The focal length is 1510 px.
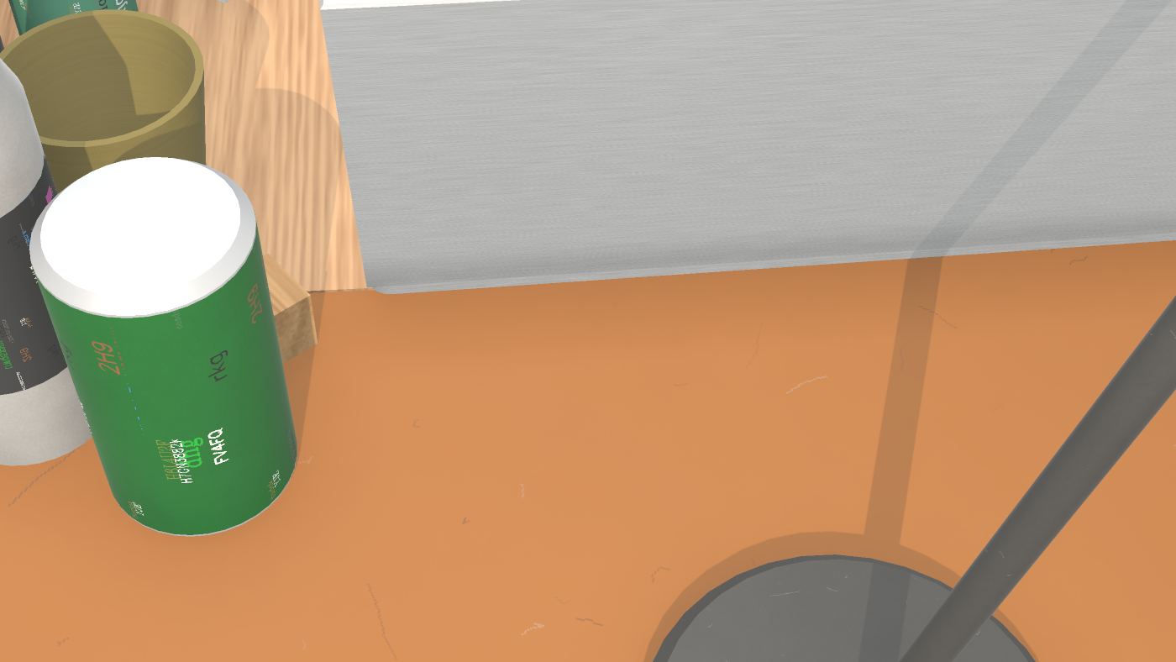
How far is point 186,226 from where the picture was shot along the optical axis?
448 mm

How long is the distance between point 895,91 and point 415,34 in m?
0.15

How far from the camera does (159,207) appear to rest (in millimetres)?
453

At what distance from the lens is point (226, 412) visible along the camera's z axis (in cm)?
47.6

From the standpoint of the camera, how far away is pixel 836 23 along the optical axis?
0.42 metres

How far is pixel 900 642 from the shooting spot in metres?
0.48

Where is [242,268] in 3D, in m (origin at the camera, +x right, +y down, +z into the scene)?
(-0.102, -0.018, 0.446)

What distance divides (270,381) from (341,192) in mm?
160

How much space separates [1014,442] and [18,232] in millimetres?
354

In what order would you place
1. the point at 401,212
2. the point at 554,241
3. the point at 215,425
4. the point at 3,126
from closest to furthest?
the point at 3,126 → the point at 215,425 → the point at 401,212 → the point at 554,241

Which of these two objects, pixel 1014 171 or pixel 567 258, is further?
pixel 567 258

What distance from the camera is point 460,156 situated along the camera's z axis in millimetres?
480

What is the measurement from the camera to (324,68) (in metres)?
0.68

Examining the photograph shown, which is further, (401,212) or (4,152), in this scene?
(401,212)

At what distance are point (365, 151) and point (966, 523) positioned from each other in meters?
0.25

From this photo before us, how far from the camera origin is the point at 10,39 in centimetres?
68.9

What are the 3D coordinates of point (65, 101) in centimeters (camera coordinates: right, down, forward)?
(-20.1, -8.9, 58.3)
